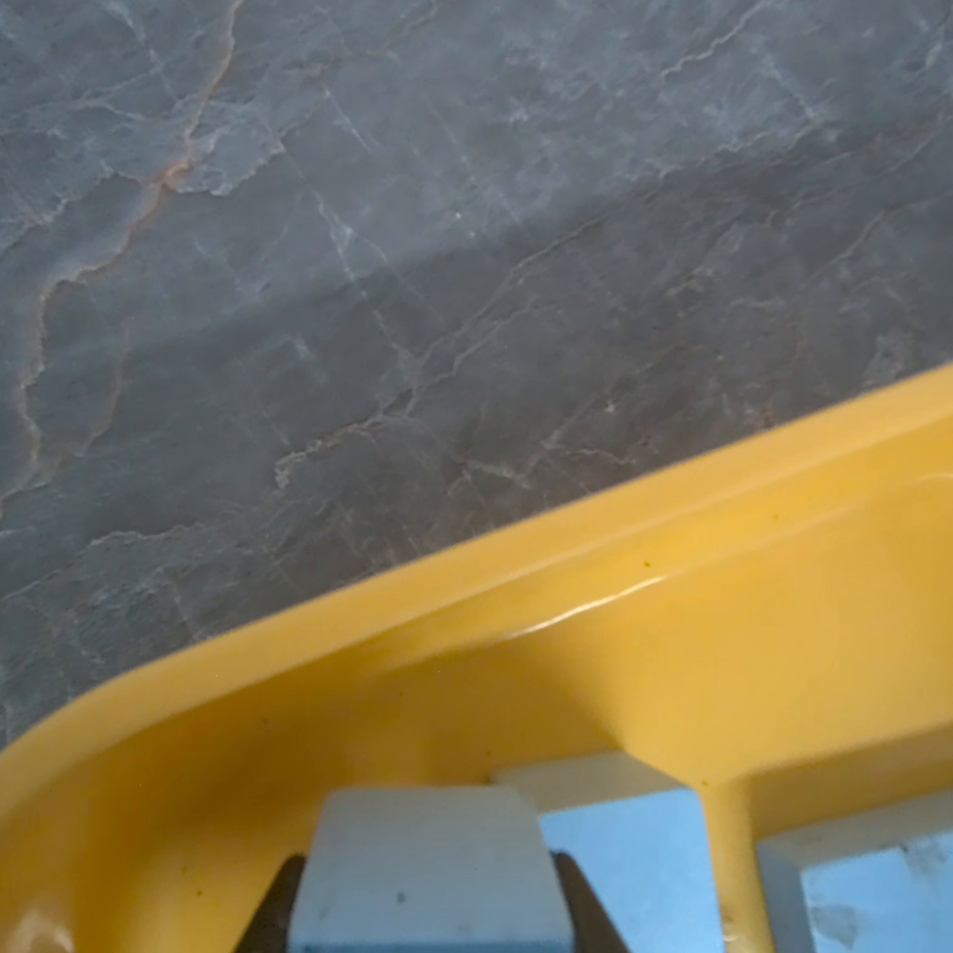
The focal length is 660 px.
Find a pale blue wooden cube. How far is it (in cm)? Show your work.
Position in the image: (427, 922)
Edges: (289, 932), (573, 932)
Size in pixels = 573 - 289 = 284 px
Physical size: about 3.1 cm
Distance from the camera = focal length * physical size / size in pixels = 660 * 3.1 / 284 = 7.2 cm
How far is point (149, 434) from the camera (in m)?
0.138
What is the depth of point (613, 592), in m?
0.135
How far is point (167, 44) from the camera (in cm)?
14.9
